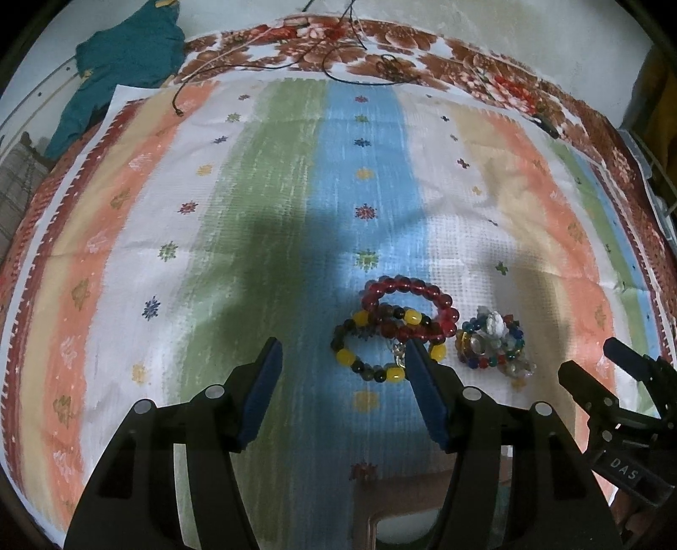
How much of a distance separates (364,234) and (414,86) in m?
0.409

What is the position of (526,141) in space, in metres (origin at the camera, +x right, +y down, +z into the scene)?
(0.368, -0.276, 0.371)

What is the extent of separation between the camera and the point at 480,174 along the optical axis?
0.964ft

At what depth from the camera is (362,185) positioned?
0.864 feet

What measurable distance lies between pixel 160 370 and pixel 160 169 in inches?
10.02

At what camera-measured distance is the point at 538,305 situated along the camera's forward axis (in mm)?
217

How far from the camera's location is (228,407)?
0.070m

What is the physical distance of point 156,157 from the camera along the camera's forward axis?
0.873 feet

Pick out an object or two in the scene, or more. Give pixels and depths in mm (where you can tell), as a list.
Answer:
- metal box (368, 504)
- red bead bracelet (408, 311)
- yellow-and-dark bead bracelet (372, 351)
- teal garment (123, 68)
- striped cloth (254, 212): 237 mm
- floral bedspread (466, 64)

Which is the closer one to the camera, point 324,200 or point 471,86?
point 324,200

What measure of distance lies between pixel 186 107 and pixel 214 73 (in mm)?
154

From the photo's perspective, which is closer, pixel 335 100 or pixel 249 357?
pixel 249 357

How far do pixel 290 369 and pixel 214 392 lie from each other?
4.37 inches

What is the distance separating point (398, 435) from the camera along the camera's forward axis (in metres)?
0.166

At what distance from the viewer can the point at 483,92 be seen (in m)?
0.437

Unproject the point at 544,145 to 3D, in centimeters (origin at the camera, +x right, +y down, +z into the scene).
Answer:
(44.0, -29.1, 38.3)

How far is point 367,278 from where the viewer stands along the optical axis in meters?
0.216

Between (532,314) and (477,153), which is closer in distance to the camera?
(532,314)
